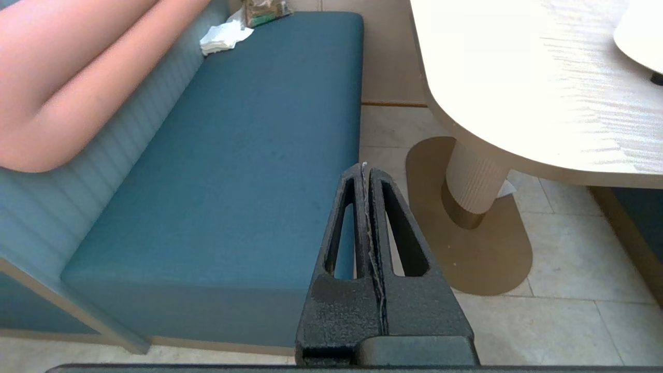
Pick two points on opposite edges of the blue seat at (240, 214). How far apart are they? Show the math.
Real size ≈ 116.1 cm
Endpoints: (159, 336), (362, 34)
Apparent size = √((362 − 159)² + (336 − 34)²) = 364 px
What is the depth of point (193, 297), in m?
0.627
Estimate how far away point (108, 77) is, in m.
0.644
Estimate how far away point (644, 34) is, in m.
0.442
